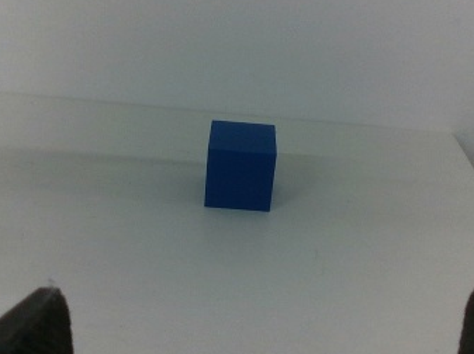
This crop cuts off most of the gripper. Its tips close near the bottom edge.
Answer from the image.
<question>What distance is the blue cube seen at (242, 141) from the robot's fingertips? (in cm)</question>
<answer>36.2</answer>
